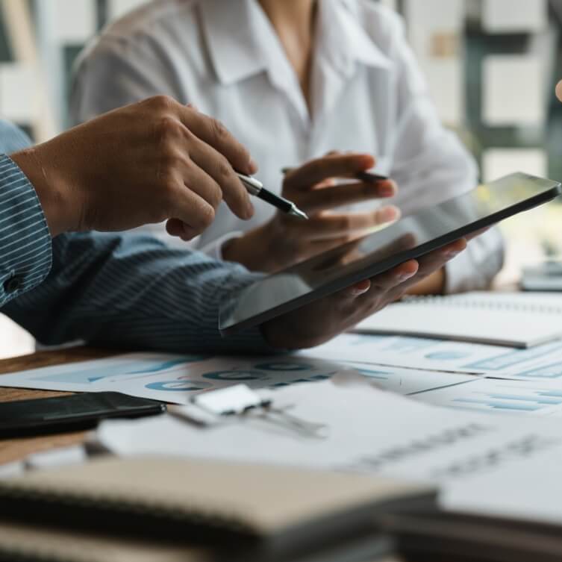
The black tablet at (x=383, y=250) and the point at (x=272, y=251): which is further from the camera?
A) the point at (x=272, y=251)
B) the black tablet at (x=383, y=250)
A
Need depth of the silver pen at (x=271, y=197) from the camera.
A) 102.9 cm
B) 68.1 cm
A
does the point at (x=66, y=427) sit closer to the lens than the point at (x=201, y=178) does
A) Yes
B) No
A
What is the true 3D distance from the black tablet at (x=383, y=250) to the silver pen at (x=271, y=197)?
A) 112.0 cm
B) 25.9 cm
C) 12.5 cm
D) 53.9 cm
C
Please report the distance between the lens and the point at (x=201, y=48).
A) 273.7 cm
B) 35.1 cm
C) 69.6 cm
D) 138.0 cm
D
